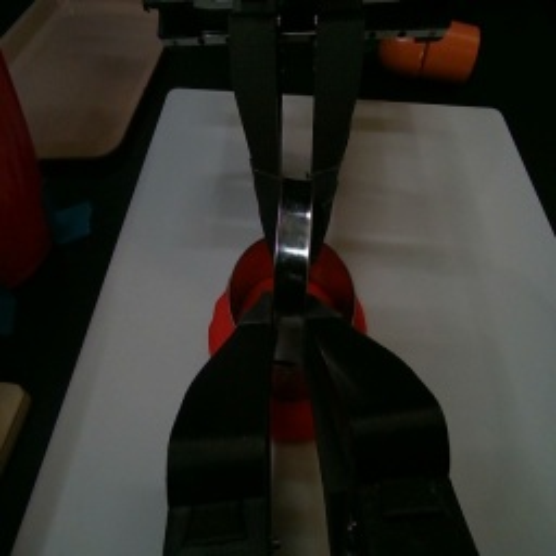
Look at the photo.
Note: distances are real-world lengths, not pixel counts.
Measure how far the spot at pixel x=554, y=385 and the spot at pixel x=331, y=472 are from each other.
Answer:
Around 151 mm
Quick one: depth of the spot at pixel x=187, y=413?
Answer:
Around 80 mm
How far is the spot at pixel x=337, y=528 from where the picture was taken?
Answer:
Around 99 mm
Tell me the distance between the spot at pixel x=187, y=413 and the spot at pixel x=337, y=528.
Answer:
Around 54 mm
